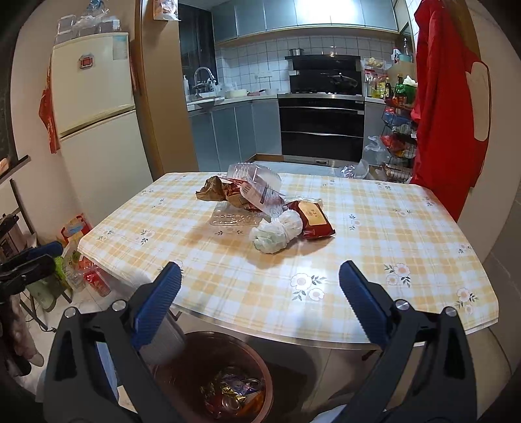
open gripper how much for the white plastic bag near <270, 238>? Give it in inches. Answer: Approximately 2.4 inches.
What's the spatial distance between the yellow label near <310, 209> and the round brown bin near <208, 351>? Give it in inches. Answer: The distance is about 16.7 inches.
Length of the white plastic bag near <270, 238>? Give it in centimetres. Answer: close to 10.6 centimetres
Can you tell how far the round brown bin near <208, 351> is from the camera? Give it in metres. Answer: 0.383 metres or so.
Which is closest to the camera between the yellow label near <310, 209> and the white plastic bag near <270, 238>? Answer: The white plastic bag is nearer the lens.
